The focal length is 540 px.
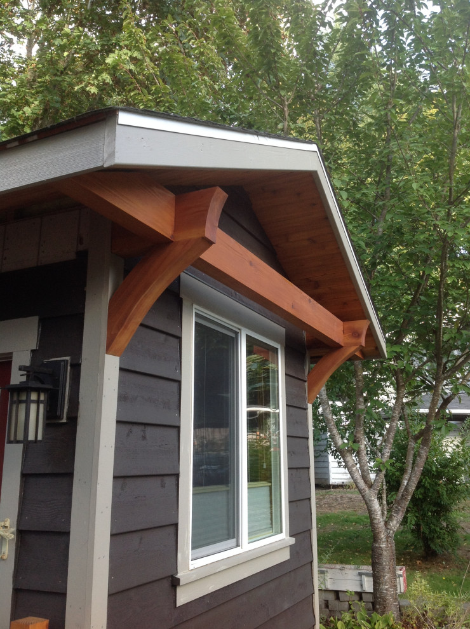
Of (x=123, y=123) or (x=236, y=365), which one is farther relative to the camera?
(x=236, y=365)

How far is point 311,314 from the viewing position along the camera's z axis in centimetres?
357

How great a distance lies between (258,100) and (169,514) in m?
5.14

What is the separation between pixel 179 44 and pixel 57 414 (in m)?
7.19

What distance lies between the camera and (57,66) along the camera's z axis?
9969mm

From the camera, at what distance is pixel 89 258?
2.40m

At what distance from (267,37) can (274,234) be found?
2868 millimetres

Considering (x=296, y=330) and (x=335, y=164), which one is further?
(x=335, y=164)

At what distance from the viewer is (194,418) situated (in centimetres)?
283

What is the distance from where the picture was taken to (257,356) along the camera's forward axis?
11.8 feet

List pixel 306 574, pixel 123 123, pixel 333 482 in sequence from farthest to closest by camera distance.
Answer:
pixel 333 482
pixel 306 574
pixel 123 123

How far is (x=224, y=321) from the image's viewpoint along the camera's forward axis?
10.5ft

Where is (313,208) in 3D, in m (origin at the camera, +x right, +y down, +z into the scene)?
(0.51, -0.69, 3.48)

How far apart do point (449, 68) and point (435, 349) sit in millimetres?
2741

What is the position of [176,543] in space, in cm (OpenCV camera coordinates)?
(-27, 106, 250)

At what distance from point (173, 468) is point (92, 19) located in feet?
33.9

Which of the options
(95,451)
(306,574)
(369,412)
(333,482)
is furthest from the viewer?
(333,482)

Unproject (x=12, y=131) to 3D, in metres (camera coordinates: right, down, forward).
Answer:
(-4.26, -3.50, 10.35)

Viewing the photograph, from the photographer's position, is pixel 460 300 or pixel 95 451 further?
pixel 460 300

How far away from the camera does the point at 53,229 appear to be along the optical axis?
258cm

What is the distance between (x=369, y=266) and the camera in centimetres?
584

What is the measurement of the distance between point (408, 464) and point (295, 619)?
2514mm

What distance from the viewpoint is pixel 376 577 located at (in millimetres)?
5270
